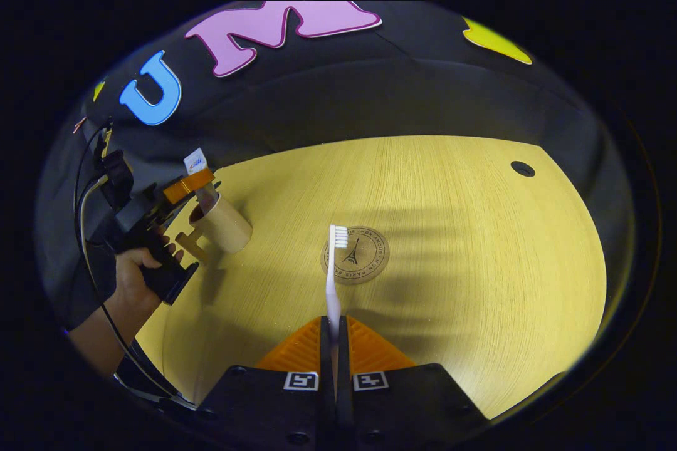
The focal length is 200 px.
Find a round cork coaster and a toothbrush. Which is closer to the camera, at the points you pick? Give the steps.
Round cork coaster: pixel (362, 260), depth ≈ 24.2 cm
Toothbrush: pixel (337, 242), depth ≈ 17.7 cm
Comparison: 17.7 < 24.2
Answer: toothbrush
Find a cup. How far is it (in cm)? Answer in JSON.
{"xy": [222, 224], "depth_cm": 29.2}
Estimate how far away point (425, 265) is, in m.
0.210
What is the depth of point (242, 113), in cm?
39.7
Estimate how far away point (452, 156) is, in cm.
32.0
